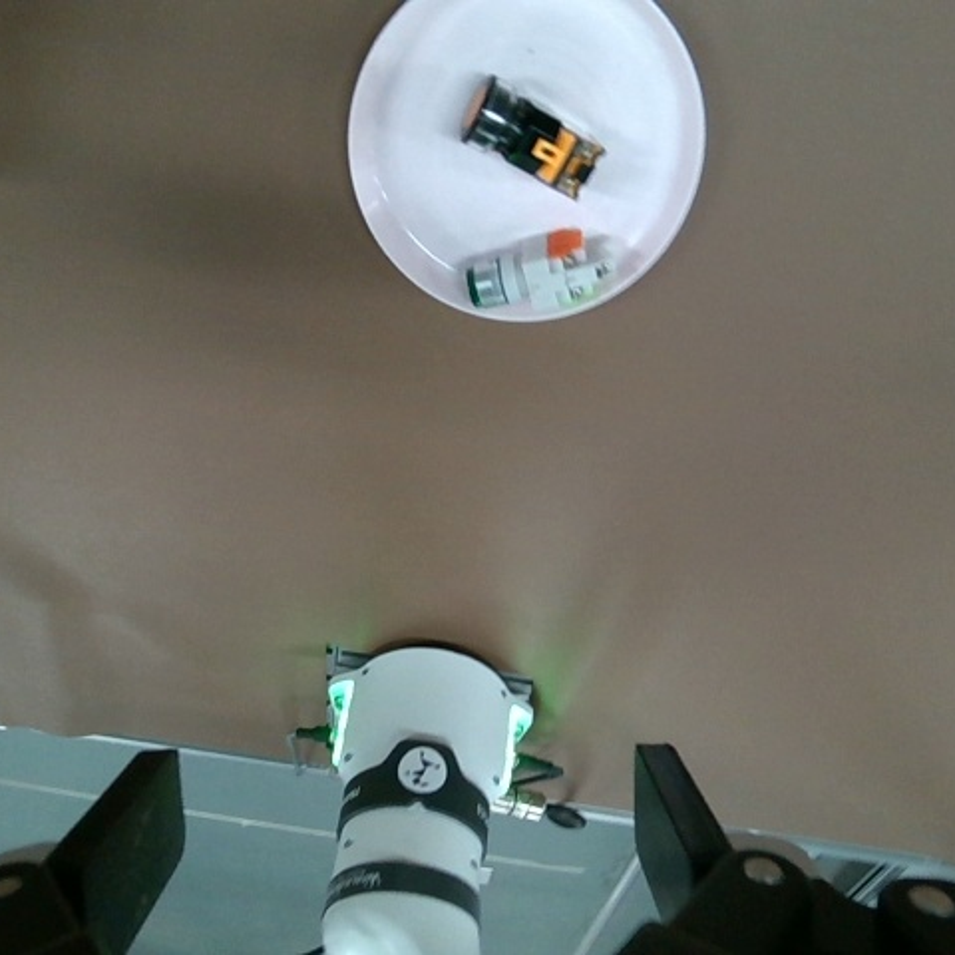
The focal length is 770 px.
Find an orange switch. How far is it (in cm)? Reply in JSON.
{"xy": [534, 134], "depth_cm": 37.1}
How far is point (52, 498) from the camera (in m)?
0.602
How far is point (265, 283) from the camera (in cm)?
47.4
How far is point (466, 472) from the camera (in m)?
0.549
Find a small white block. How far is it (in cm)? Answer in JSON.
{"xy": [542, 275], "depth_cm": 42.2}
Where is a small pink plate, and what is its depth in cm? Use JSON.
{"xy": [424, 190], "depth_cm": 42.2}
